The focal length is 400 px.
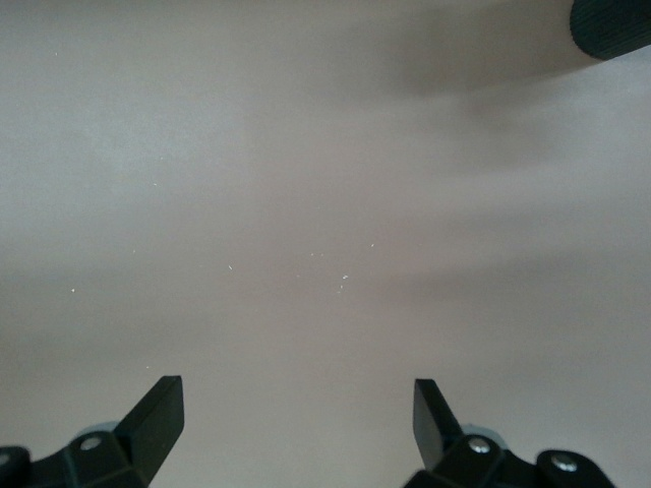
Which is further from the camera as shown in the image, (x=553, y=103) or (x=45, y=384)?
(x=45, y=384)

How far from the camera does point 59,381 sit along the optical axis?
1.873ft

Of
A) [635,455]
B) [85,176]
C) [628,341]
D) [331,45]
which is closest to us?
[331,45]

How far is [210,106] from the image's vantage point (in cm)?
49.0

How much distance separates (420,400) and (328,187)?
0.397 m

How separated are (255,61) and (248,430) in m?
0.514

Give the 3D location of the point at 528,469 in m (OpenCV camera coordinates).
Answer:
(0.052, 0.058, 0.101)

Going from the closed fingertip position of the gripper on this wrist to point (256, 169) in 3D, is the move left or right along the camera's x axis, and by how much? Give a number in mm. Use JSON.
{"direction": "left", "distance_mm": 81}

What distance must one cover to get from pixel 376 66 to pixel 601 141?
0.302 meters

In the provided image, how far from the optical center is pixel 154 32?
0.473m

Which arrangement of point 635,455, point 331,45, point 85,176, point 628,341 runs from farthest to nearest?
point 635,455 → point 628,341 → point 85,176 → point 331,45

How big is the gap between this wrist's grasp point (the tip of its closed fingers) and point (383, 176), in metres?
0.383

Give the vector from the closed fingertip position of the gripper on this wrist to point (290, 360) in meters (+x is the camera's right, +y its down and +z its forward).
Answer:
(-0.043, 0.104, 0.397)

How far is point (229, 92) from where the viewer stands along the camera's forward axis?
0.487 meters

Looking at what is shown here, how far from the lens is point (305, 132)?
1.629 feet

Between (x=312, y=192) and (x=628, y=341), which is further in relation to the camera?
(x=628, y=341)

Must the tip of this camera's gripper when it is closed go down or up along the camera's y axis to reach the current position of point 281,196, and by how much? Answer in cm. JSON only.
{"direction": "up", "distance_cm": 12.3}

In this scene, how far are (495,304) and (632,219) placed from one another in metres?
0.209

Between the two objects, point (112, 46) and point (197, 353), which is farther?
point (197, 353)

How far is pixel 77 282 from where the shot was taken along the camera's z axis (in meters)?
0.539

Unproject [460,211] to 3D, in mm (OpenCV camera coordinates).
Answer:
(173, -44, 516)

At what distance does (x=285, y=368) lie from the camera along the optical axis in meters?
0.564

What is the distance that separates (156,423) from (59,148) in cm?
50.8

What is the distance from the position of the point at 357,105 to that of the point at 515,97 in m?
0.196

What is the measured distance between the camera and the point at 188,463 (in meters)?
0.599

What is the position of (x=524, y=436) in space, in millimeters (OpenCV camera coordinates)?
(294, 286, 584)

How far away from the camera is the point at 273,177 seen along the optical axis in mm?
508
